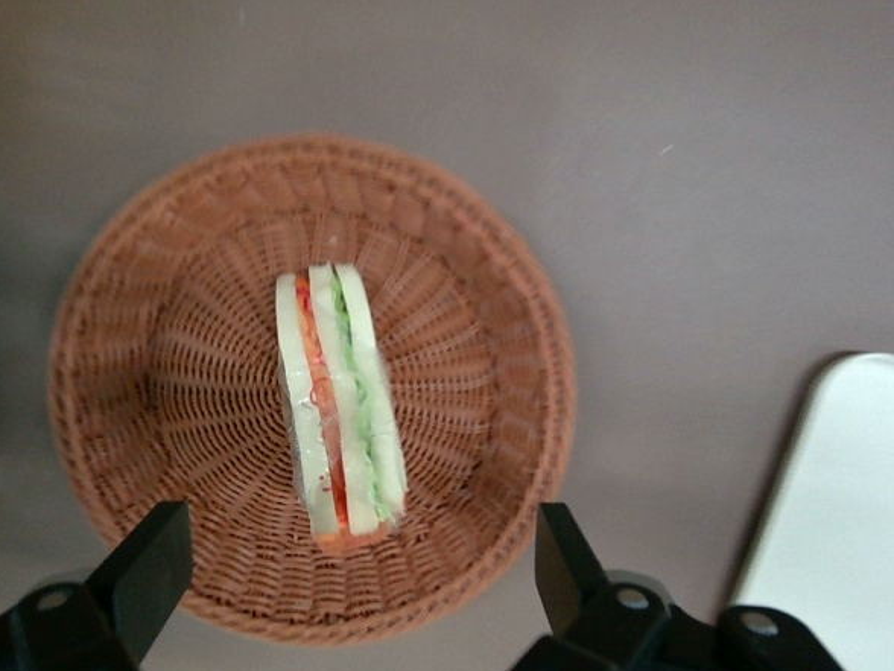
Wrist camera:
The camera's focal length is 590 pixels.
Q1. The sandwich seen at (339, 403) sideways from the fingers: how far?
A1. 0.9 inches left

Q2. Is the gripper going to be short of the sandwich seen at (339, 403) even after moving 2 inches in the direction it points?
A2. Yes

